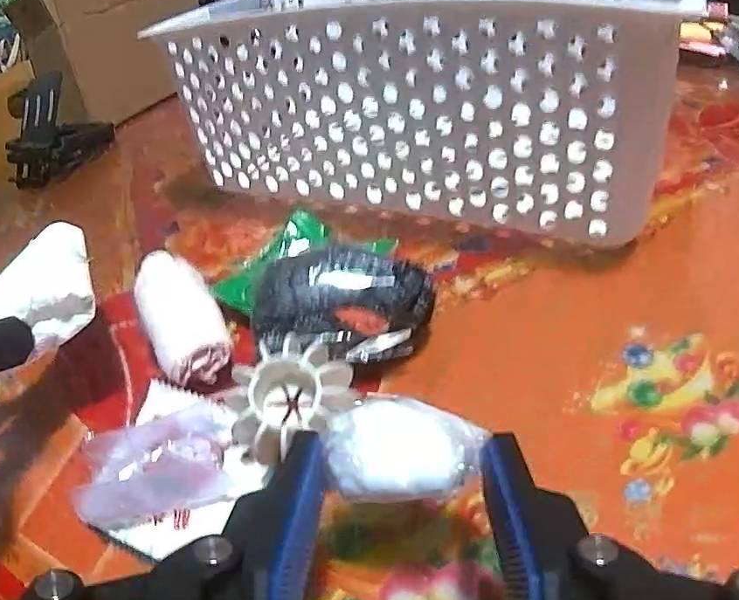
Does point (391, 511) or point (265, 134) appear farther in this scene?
point (265, 134)

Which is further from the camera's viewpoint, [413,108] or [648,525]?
[413,108]

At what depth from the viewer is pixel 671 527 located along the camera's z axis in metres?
0.14

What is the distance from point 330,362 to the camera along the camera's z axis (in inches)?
6.66

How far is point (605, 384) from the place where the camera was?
0.624 feet

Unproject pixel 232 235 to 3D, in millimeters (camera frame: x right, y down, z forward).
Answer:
(-82, -39, 313)

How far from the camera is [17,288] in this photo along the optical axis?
0.17m

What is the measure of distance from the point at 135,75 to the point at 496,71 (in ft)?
1.77

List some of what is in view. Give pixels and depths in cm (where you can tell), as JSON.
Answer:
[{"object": "clear plastic bag", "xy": [150, 472]}, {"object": "rolled white towel", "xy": [183, 320], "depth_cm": 21.3}]

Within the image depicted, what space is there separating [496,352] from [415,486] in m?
0.11

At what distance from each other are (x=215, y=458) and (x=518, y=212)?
174 mm

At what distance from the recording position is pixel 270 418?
159 mm

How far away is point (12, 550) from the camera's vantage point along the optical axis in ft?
0.52

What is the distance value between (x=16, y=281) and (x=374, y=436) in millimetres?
153

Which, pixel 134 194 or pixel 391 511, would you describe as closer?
pixel 391 511

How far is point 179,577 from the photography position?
6.9 cm

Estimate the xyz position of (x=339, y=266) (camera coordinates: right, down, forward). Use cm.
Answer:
(-1.1, -1.2, 19.7)

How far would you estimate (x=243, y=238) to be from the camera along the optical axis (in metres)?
0.31
